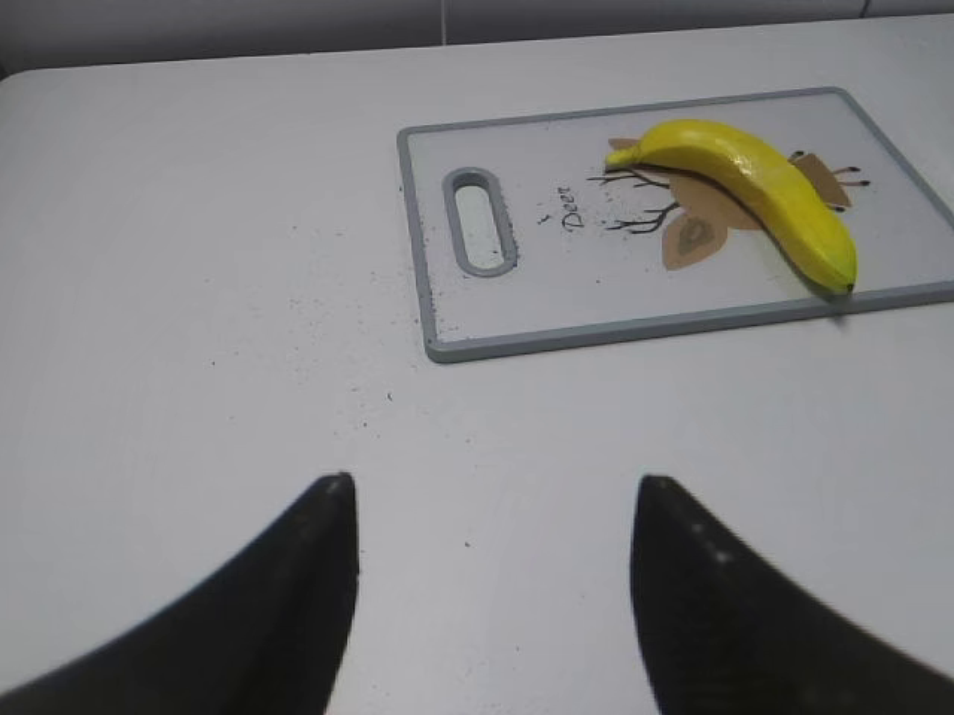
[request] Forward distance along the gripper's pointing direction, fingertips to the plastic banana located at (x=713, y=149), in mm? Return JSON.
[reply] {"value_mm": 410}
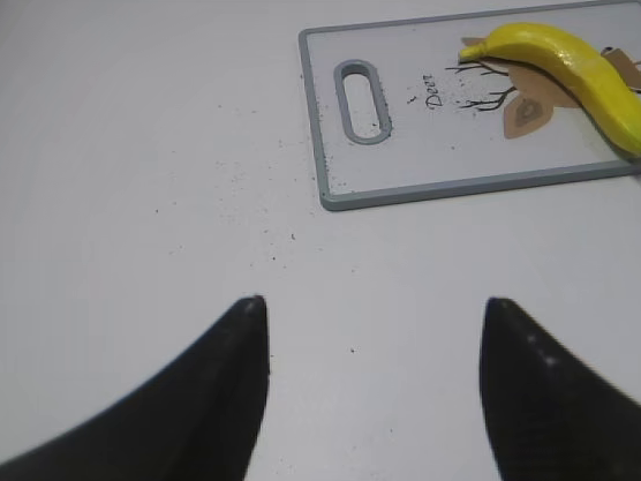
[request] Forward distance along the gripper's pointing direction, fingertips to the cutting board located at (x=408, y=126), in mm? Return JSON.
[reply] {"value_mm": 365}
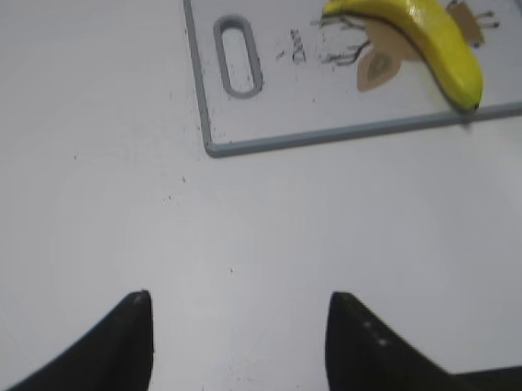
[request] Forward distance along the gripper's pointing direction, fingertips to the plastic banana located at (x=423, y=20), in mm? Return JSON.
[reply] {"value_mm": 375}
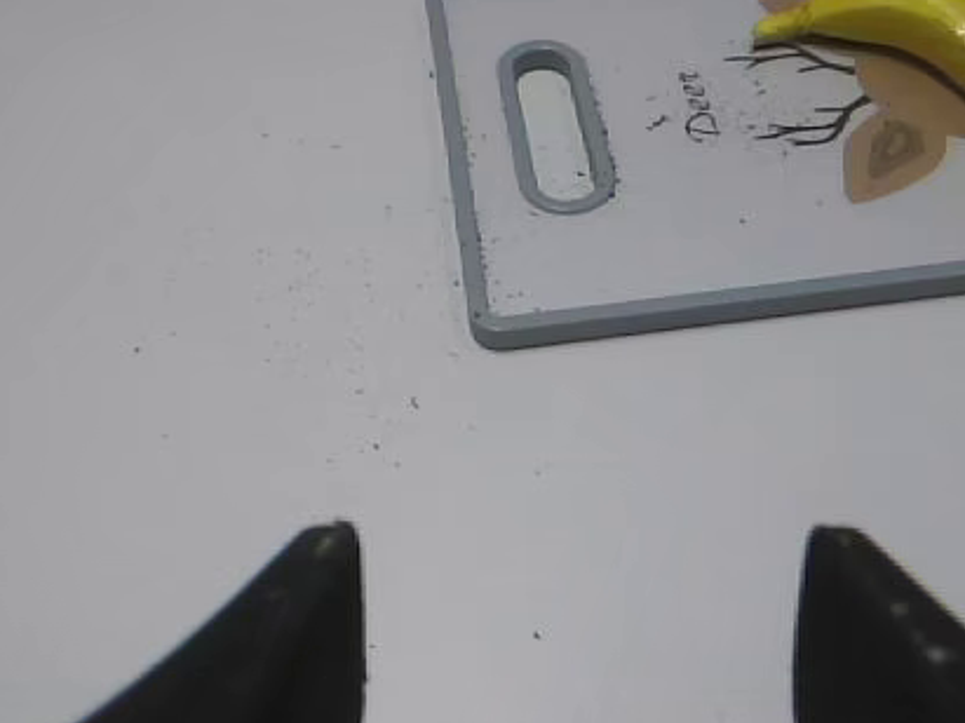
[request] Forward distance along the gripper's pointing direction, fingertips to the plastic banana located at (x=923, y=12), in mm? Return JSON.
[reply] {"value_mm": 409}
